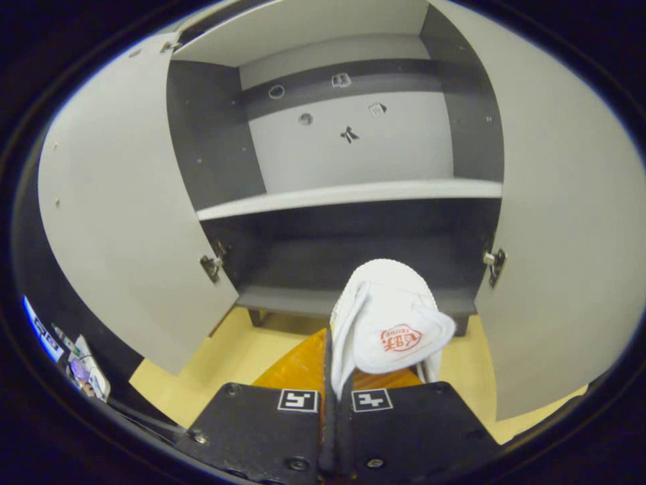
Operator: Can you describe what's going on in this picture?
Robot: A black gripper holds a white fabric item with a red print in front of a two-door cabinet with a pale shelf inside.
Operator: Find the real distance, not the image one, between the surface at (x=210, y=366) and the shoe cabinet at (x=346, y=222).
Robot: I get 52.7 cm.
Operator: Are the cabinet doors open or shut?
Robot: Both open
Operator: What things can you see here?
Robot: A cabinet with doors and a shelf, a white fabric item with red printing, some small dark shapes in the cabinet, and a black gripper with two printed markers.
Operator: For this image, determine the depth of the shoe cabinet at (x=346, y=222).
Robot: The depth is 55.4 cm.
Operator: please estimate depth for the surface at (x=377, y=227)
Robot: About 53.3 cm.
Operator: What's the front-to-back distance from the pale shelf at (x=346, y=193) to the surface at (x=474, y=256), relative to the camera?
Robot: About 7.6 cm.
